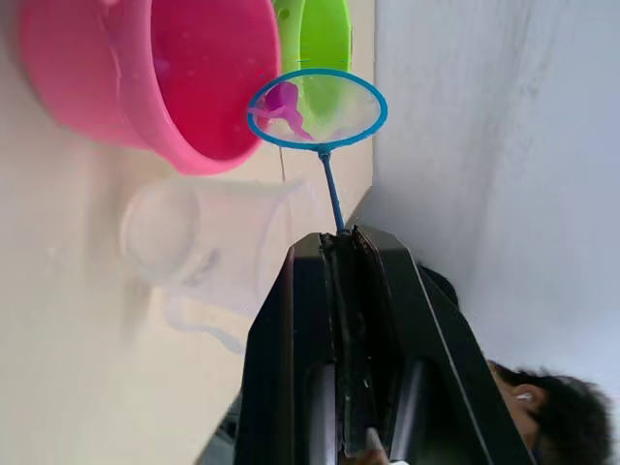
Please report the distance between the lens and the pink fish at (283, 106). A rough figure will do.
approx. 8 inches
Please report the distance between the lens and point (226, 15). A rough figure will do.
approx. 9 inches
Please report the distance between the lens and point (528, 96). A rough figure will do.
approx. 25 inches
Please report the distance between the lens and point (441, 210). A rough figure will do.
approx. 32 inches
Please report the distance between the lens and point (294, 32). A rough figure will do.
approx. 10 inches
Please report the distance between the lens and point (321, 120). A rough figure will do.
approx. 8 inches
